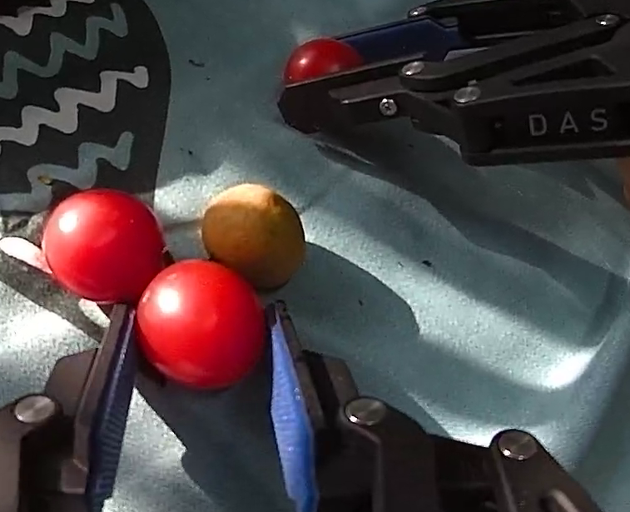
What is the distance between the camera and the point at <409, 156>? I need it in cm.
~18.8 centimetres.
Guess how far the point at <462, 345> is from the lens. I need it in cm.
~15.4 centimetres.
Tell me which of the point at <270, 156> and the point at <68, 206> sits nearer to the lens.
The point at <68, 206>.
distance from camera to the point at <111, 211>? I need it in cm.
~11.5 centimetres.
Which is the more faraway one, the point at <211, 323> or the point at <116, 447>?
The point at <211, 323>.
